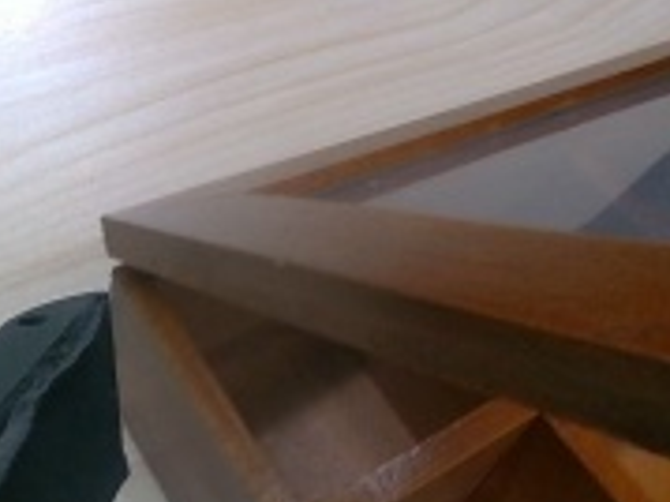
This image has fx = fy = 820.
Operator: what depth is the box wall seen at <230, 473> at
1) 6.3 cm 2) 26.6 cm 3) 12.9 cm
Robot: 3
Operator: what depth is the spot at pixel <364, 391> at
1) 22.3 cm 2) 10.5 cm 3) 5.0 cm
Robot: 1
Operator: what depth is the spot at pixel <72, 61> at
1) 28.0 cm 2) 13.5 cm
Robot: 1
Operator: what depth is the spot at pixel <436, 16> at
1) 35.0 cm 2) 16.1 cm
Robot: 1
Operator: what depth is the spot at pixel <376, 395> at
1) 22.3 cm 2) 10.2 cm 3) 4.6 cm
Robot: 1
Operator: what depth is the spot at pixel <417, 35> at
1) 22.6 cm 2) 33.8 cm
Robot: 2
